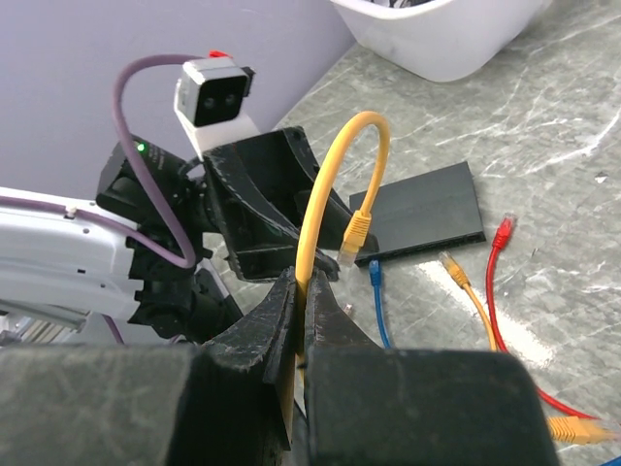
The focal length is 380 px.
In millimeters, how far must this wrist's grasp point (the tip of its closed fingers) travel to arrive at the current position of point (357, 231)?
118

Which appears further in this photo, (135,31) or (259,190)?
(135,31)

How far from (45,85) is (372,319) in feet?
1.885

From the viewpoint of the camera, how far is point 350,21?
635 mm

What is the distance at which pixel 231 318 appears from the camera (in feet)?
1.820

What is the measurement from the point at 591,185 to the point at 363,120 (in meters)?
0.367

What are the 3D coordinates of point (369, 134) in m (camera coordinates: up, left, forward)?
(0.152, -0.081, 0.602)

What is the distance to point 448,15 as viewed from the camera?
0.452 meters

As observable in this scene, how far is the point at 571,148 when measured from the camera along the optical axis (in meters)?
0.431

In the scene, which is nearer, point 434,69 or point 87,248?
point 87,248

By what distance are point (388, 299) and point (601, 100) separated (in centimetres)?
34.0

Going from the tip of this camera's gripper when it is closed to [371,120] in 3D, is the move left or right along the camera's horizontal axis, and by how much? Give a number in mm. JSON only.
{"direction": "right", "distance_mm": 28}

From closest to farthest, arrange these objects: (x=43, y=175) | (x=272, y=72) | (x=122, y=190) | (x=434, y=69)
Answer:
(x=122, y=190) → (x=434, y=69) → (x=43, y=175) → (x=272, y=72)

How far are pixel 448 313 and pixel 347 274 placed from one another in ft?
0.456

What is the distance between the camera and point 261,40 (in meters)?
0.689

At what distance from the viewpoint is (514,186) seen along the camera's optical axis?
1.455 feet

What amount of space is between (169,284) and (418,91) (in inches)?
18.00

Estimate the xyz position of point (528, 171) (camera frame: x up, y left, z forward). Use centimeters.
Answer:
(7.0, -24.7, 44.4)

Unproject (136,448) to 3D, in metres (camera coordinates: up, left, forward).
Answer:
(-0.017, 0.014, 0.029)

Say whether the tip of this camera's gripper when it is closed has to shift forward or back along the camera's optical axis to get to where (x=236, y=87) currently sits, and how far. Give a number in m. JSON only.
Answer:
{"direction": "forward", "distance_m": 0.125}

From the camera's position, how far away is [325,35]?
747mm

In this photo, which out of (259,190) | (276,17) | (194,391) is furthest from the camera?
(276,17)

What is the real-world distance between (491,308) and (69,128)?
656 millimetres

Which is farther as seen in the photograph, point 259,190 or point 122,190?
point 122,190

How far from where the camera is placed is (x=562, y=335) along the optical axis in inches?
13.91

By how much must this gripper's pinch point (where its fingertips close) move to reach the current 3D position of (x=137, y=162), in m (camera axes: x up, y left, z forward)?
(0.071, 0.134, 0.145)

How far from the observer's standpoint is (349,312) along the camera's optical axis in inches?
18.62
